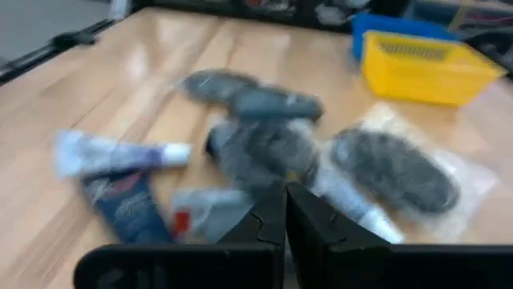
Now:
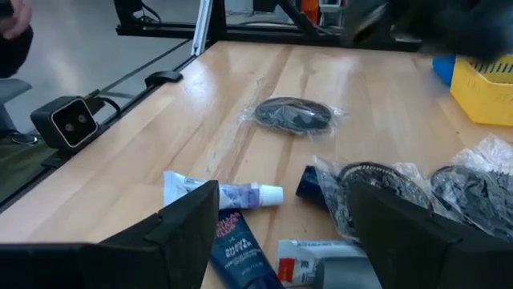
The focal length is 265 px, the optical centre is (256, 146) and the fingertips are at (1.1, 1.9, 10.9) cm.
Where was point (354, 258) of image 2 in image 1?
[239, 206]
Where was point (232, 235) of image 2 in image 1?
[128, 194]
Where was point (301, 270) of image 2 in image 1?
[197, 220]
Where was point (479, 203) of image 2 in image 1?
[366, 157]
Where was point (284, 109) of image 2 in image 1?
[205, 77]
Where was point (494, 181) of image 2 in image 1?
[378, 140]
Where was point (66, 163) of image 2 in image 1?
out of view
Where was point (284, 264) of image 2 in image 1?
[180, 217]
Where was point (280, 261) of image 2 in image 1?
[176, 215]
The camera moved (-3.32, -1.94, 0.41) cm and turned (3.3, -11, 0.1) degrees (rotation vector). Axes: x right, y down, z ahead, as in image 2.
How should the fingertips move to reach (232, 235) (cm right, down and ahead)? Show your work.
In image 1: (128, 194)
Lens distortion: small
Without the rotation = (128, 194) rotated by (-3.3, 11, -0.1) degrees = (185, 206)
Parallax in x = 185 - 232 = -47 px
Pixels from centre = 185 - 256 = -71 px
Depth = (focal length · move right - pixels from centre · move ahead) / parallax = (265 · (-3.32) - (-71) · 0.41) / (-47) = (-879.8 - (-29.11)) / (-47) = -850.69 / (-47) = 18.1 cm
Right of the camera = (x - centre x) · depth / focal length = (232 - 256) · 18.1 / 265 = -1.6 cm
Down from the camera = (y - centre y) · depth / focal length = (235 - 146) · 18.1 / 265 = 6.1 cm
From the fingertips = (right, down, depth) - fingertips = (-1.6, 6.1, 18.1) - (1.1, 1.9, 10.9) = (-2.7, 4.2, 7.2) cm
Between the fingers? no
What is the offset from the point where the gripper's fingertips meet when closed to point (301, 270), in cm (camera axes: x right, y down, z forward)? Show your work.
In image 1: (197, 220)
Lens distortion: small
Without the rotation = (197, 220) rotated by (-3.3, 11, -0.1) degrees = (248, 235)
Parallax in x = 248 - 301 = -53 px
Pixels from centre = 248 - 256 = -8 px
Depth = (focal length · move right - pixels from centre · move ahead) / parallax = (265 · (-3.32) - (-8) · 0.41) / (-53) = (-879.8 - (-3.28)) / (-53) = -876.52 / (-53) = 16.5 cm
Right of the camera = (x - centre x) · depth / focal length = (301 - 256) · 16.5 / 265 = 2.8 cm
Down from the camera = (y - centre y) · depth / focal length = (270 - 146) · 16.5 / 265 = 7.7 cm
From the fingertips = (right, down, depth) - fingertips = (2.8, 7.7, 16.5) - (1.1, 1.9, 10.9) = (1.7, 5.8, 5.6) cm
Between the fingers? no
